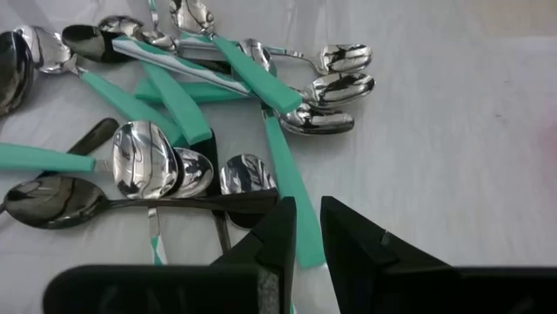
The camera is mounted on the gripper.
- If the camera pans left, will the teal handle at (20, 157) drift toward the middle of the frame?
= yes
- For the teal handle to come early in a sideways sweep across the picture, which side should the sweep start on, right or left?
= left
